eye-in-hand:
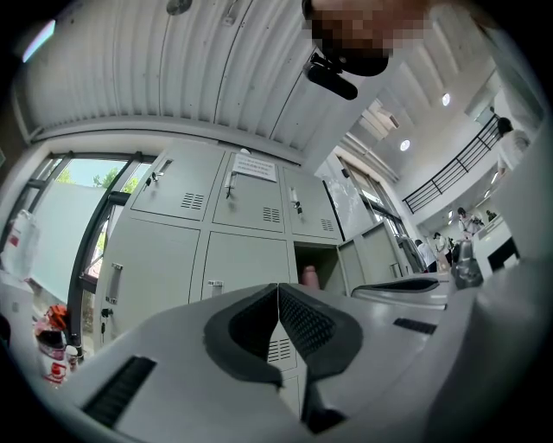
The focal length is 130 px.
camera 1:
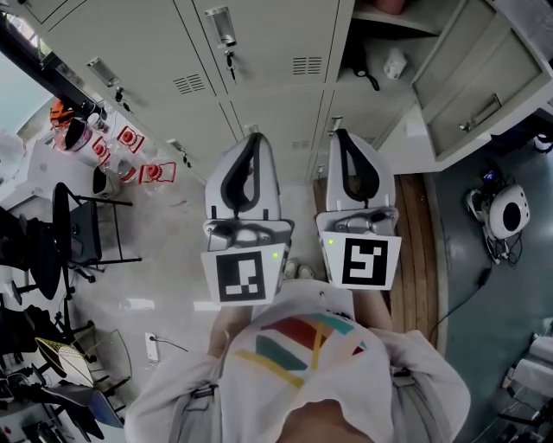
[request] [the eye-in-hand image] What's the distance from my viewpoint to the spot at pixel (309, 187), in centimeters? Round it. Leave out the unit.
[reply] 71
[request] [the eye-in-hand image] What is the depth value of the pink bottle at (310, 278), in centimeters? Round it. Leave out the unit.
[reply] 52
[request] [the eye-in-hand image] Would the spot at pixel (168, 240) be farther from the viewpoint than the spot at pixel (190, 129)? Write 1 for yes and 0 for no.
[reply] 0
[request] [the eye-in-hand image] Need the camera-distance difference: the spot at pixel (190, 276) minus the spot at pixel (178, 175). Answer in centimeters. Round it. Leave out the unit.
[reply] -13
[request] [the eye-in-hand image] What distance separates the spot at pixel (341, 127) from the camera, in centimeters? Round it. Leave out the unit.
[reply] 117
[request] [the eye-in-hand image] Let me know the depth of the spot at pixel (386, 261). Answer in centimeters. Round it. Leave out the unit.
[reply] 35
